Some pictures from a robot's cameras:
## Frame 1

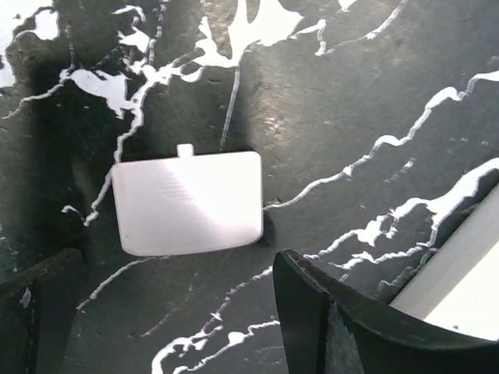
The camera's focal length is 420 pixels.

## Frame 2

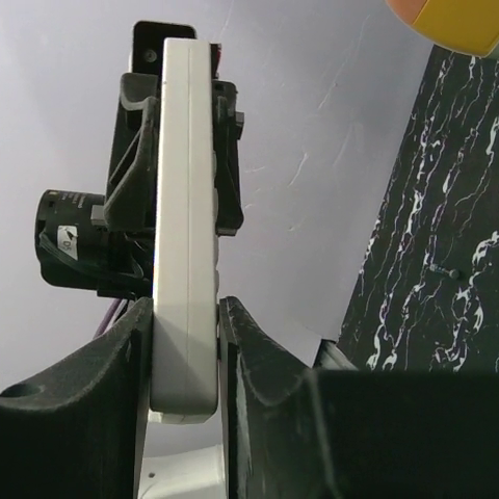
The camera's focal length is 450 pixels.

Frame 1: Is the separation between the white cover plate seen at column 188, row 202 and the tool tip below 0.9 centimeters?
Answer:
Nope
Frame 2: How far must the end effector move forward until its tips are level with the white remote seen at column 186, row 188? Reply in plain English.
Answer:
The remaining forward travel before the fingers are even with the white remote seen at column 186, row 188 is 3.3 centimeters.
